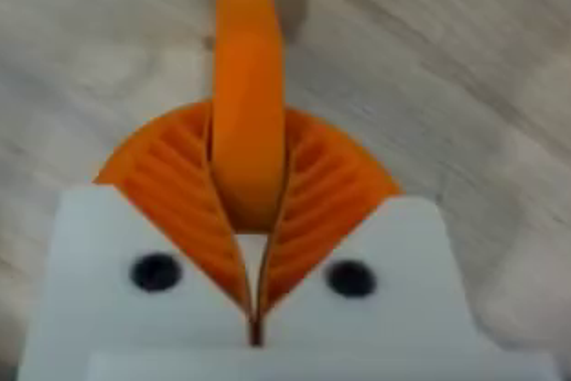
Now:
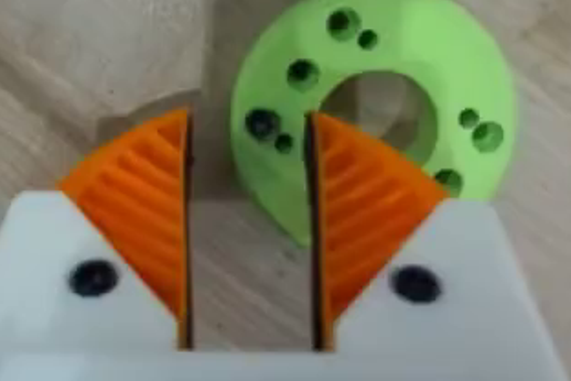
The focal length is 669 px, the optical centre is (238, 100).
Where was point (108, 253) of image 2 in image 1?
moved
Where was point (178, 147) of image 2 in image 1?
moved
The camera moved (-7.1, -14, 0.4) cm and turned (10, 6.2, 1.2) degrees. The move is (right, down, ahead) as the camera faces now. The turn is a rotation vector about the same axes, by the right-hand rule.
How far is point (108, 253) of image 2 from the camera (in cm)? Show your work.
Same point in image 1: it moved, so can't triangulate
Depth by eye ≈ 15.3 cm
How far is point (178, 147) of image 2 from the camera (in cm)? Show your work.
Same point in image 1: it moved, so can't triangulate
Depth by eye ≈ 18.2 cm
